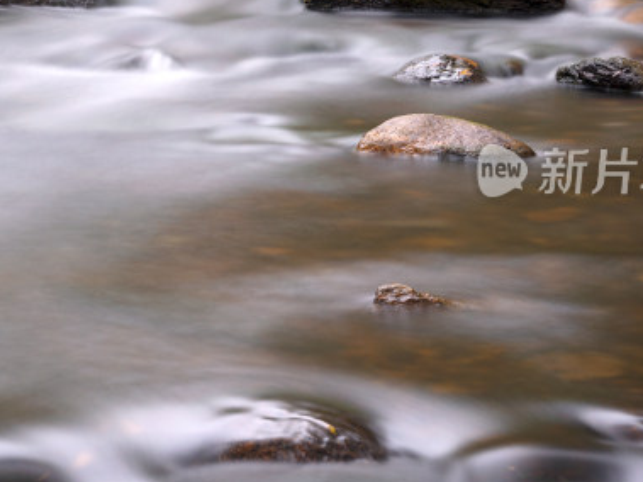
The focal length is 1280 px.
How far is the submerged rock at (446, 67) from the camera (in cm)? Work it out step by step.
Edges: (395, 74), (485, 74)
Actual span ≈ 34.0 cm
Span in the image = 485 - 395 = 90 px
Distance = focal length · actual span / span in the image = 1280 · 34.0 / 90 = 483.6 cm
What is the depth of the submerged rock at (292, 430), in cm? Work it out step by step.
Edges: (220, 450), (387, 453)
Actual span ≈ 28.5 cm
Span in the image = √((387 - 220)² + (453 - 450)²) = 167 px
Distance = focal length · actual span / span in the image = 1280 · 28.5 / 167 = 218.4 cm
